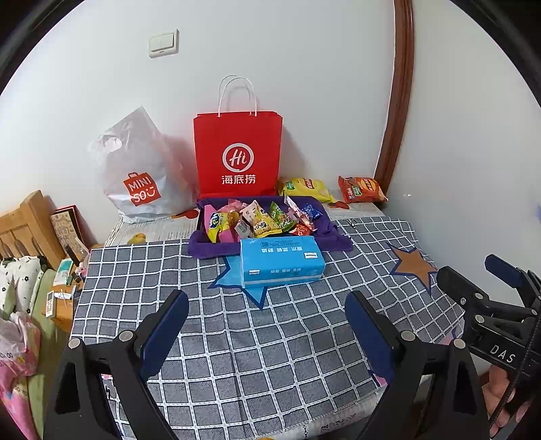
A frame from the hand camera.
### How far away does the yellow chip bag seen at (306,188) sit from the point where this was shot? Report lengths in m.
0.652 meters

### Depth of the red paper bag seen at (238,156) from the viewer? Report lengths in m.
0.524 meters

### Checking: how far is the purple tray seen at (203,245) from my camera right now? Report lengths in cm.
42.3 centimeters

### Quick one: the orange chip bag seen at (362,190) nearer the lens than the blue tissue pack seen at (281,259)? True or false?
false

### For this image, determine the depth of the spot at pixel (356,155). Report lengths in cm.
70.0 centimeters

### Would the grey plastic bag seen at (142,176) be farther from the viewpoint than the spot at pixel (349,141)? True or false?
false

